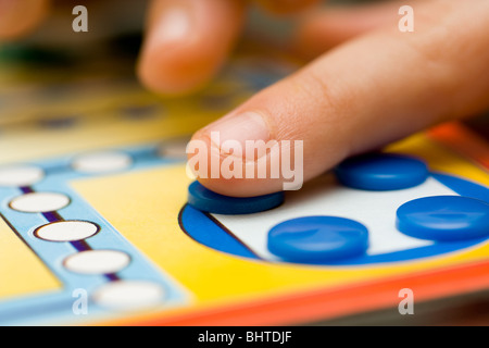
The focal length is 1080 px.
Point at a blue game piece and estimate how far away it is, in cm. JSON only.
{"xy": [317, 239], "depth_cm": 16.4}
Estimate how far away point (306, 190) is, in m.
0.190
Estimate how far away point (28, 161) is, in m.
0.214
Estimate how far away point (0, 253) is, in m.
0.168
